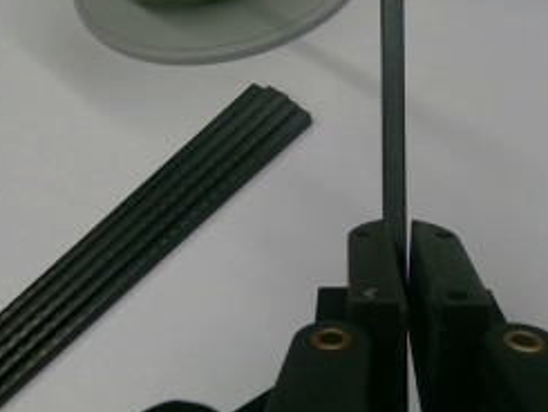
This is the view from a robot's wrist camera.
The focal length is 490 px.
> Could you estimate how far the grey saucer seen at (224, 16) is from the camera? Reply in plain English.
It's 9.5 in away.
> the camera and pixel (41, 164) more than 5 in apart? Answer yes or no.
Yes.
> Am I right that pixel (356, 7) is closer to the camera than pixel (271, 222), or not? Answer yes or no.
No.
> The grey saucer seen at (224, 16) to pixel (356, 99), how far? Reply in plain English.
About 3.2 in apart.
